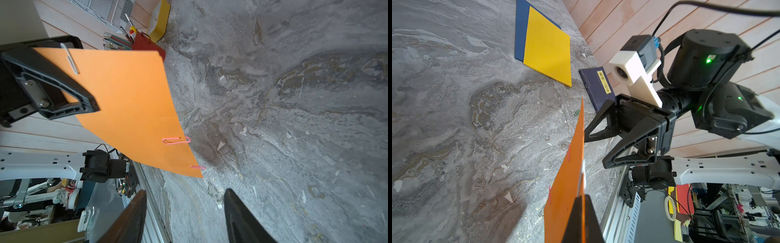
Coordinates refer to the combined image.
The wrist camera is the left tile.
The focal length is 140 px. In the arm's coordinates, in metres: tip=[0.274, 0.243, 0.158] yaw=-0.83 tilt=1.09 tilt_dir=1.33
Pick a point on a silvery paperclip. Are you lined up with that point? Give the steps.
Silvery paperclip: pixel (71, 59)
Where the gripper would land, going straight down: (264, 186)
Offset right in the image ≈ -0.037 m
Offset up in the image ≈ 0.087 m
Image right, in the arm's axes = (cos(yaw), sin(yaw)) = (cos(-0.83), sin(-0.83)) = (0.675, -0.738)
Image up, in the arm's axes = (-sin(yaw), cos(yaw)) = (0.738, 0.675)
Move = offset right * image right + offset up * image up = -0.037 * (0.675, -0.738) + 0.087 * (0.738, 0.675) = (0.039, 0.086) m
Goal = tip + move = (0.274, 0.243) + (0.039, 0.086) = (0.313, 0.329) m
Length of the move = sqrt(0.039^2 + 0.086^2) = 0.094 m
Lined up (within 0.02 m)? 0.094 >= 0.02, so no
